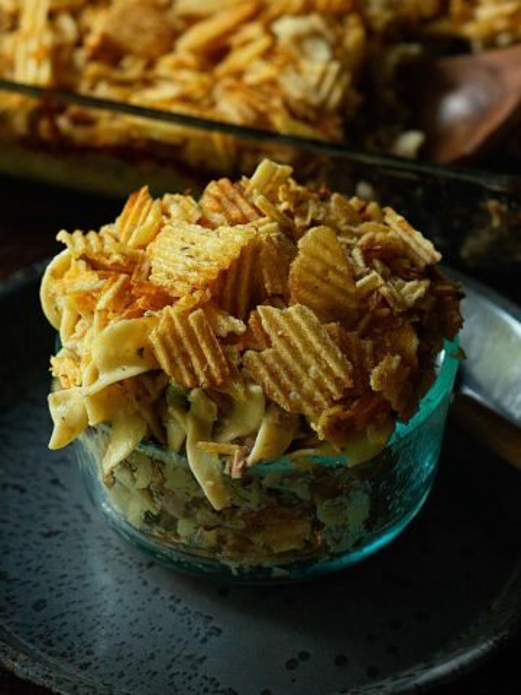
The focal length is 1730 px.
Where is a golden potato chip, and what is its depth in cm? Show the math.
Pixel: (298, 361)
Endpoints: (267, 307), (326, 407)
Size in the image = √((326 − 267)² + (407 − 307)²) = 116 px
Real size ≈ 3.1 cm
Depth = focal length × real size ÷ size in the image = 1730 × 3.1 ÷ 116 = 46.2 cm
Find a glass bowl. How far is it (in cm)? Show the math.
Pixel: (275, 501)
Endpoints: (113, 524), (434, 475)
Size in the image = √((434 − 113)² + (524 − 475)²) = 325 px
Real size ≈ 9.1 cm
Depth = focal length × real size ÷ size in the image = 1730 × 9.1 ÷ 325 = 48.4 cm
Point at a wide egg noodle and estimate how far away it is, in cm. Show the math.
Pixel: (201, 458)
Endpoints: (194, 388), (217, 510)
Size in the image = √((217 − 194)² + (510 − 388)²) = 124 px
Real size ≈ 3.3 cm
Depth = focal length × real size ÷ size in the image = 1730 × 3.3 ÷ 124 = 46.0 cm
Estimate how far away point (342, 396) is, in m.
0.464
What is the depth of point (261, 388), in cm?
46.5
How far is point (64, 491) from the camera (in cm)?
54.3
